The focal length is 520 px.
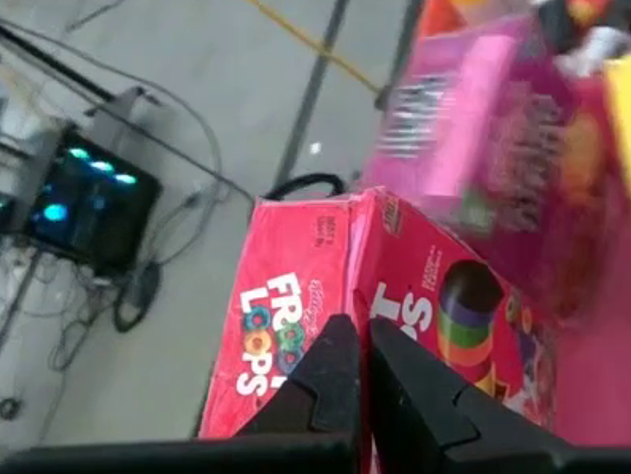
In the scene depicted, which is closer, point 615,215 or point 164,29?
point 615,215

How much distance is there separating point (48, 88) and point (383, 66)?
2363 millimetres

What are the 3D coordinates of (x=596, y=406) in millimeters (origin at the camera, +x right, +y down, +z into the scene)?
(116, 70, 209)

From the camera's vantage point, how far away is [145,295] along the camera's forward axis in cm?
203.5

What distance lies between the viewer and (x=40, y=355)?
2.440m

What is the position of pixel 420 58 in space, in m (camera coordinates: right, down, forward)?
(0.036, -0.061, 0.176)

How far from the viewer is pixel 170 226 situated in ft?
6.942

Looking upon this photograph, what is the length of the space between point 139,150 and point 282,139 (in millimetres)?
1067

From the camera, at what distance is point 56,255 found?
2.070 metres

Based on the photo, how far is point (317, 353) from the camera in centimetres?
8.5

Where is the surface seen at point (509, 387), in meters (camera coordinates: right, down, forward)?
(0.059, 0.046, 0.156)

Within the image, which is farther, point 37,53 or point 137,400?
point 37,53

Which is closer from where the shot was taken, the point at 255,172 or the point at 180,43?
the point at 255,172

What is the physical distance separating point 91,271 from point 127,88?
1025 millimetres

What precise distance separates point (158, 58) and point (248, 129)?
1.192 m

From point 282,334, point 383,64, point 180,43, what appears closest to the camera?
point 282,334

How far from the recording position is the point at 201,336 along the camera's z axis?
5.674 ft

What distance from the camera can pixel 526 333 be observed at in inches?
6.84

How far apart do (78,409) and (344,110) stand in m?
1.567

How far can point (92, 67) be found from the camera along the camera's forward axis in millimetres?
3344

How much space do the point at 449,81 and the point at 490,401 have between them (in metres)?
0.118

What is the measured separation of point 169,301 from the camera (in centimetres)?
192.3

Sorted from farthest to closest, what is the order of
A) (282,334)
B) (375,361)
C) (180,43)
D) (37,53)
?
(180,43) > (37,53) > (282,334) > (375,361)
